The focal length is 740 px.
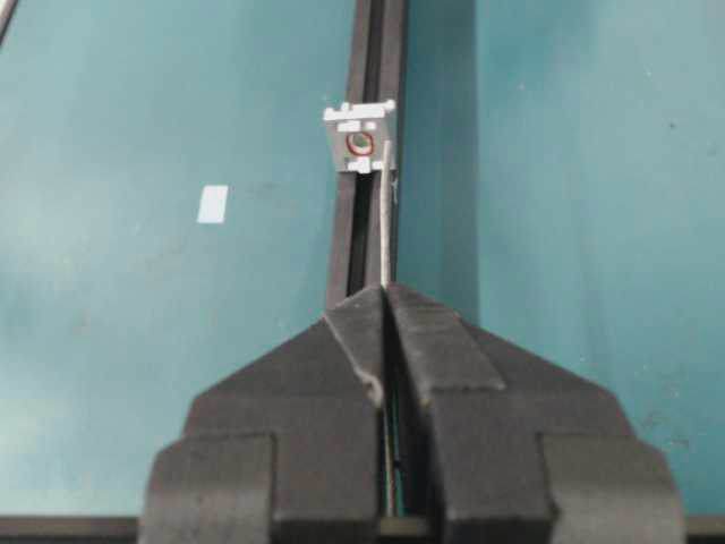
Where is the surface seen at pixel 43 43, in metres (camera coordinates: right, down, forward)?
(-0.154, -0.117, 0.359)

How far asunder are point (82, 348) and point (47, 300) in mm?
28

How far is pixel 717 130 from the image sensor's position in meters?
0.278

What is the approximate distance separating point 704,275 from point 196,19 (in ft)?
0.823

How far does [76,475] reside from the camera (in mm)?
250

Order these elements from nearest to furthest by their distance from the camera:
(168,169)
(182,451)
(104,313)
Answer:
1. (182,451)
2. (104,313)
3. (168,169)

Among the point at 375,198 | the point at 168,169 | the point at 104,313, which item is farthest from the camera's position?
the point at 168,169

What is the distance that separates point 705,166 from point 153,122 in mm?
225

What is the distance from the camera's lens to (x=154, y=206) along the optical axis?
0.300 metres

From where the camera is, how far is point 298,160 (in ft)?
0.987

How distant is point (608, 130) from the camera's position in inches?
11.22

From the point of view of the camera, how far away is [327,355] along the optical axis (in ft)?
0.330

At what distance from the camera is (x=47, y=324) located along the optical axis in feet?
0.922

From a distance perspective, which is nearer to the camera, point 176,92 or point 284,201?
point 284,201

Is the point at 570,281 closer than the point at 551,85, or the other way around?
the point at 570,281

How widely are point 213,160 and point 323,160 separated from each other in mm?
47

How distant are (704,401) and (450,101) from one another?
15.2 cm

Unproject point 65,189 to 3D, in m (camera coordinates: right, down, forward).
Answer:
(-0.124, -0.039, 0.312)

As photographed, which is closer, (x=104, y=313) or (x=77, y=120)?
(x=104, y=313)

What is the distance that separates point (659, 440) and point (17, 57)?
0.330m

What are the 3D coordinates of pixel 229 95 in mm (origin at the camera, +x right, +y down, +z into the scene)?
(-57, -82, 324)

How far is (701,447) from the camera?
0.224 meters

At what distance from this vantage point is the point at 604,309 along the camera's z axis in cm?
25.0
